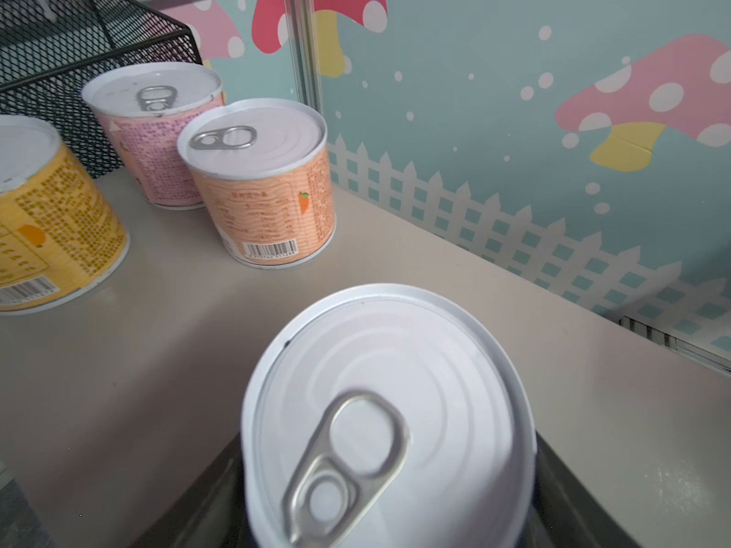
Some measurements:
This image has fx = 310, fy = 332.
Need the farther of point (254, 92) and point (528, 83) from the camera.
A. point (528, 83)
B. point (254, 92)
B
does the camera sit more than 31cm from point (508, 282)
A. Yes
B. No
B
Looking at this photo, what's the depth of point (438, 531)?
A. 3.9cm
B. 10.7cm
C. 6.5cm
C
depth of point (189, 153)
A. 10.1cm
B. 15.4cm
B
ok so point (462, 350) and point (568, 450), which one is further away from the camera in this shot
A. point (462, 350)
B. point (568, 450)
B
Give an estimate of the distance between point (438, 531) and point (508, 282).
A. 23.6cm
B. 14.6cm
B
